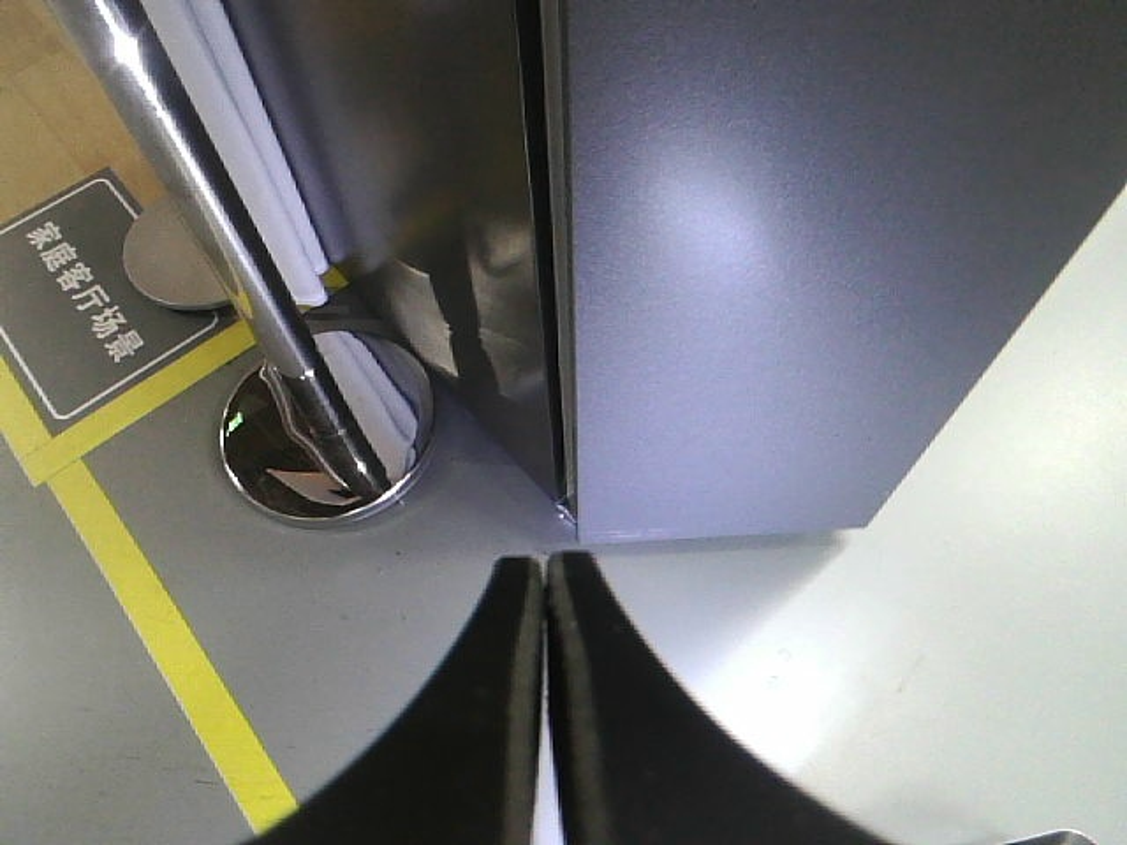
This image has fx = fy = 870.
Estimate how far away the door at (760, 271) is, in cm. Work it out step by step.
Physical span: about 33.6 cm
Endpoints: (573, 271), (1059, 271)
Apparent span = 1059 - 573 = 486 px
Distance = focal length * physical span / apparent span = 870 * 33.6 / 486 = 60.1 cm
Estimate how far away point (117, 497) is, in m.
1.22
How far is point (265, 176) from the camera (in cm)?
110.9
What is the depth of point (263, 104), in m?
1.06
